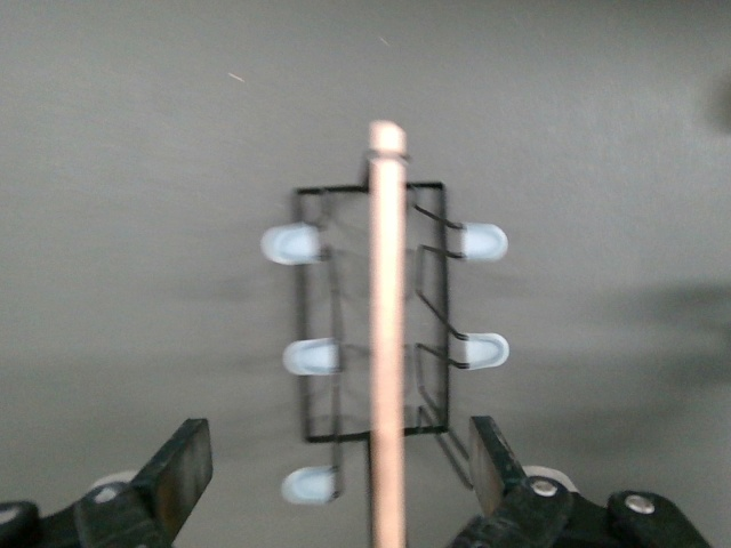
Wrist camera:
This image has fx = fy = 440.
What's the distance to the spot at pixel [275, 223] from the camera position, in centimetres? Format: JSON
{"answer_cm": 39.0}

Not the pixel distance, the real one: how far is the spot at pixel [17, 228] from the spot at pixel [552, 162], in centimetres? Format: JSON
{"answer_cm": 47.2}

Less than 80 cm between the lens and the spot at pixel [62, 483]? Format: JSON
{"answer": true}

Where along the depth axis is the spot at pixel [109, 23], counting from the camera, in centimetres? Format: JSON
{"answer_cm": 36.9}

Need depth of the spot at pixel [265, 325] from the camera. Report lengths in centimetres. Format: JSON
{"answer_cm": 39.7}

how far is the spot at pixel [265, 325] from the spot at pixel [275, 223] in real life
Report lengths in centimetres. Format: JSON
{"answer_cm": 9.2}

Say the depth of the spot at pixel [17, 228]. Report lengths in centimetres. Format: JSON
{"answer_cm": 37.7}

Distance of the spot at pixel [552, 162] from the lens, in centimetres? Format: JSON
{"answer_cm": 39.7}

